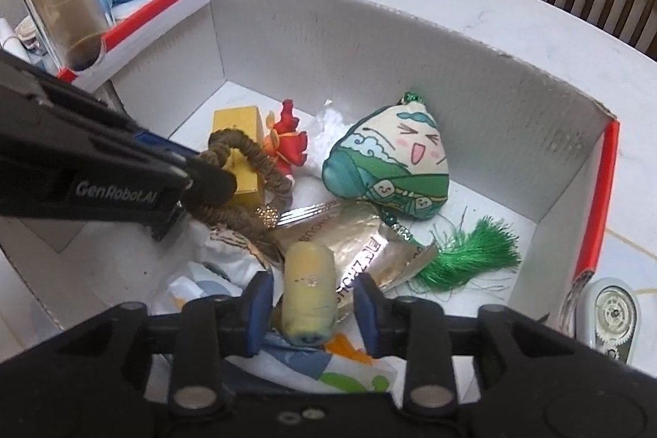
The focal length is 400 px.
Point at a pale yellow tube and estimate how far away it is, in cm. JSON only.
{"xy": [309, 295], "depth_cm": 15.5}
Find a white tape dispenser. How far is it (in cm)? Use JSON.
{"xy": [609, 317], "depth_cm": 19.2}
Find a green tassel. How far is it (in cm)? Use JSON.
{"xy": [472, 252], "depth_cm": 23.1}
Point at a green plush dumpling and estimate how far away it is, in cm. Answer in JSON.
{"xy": [394, 166], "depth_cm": 21.2}
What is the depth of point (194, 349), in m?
0.07
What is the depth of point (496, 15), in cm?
38.5
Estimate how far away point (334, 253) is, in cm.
19.6
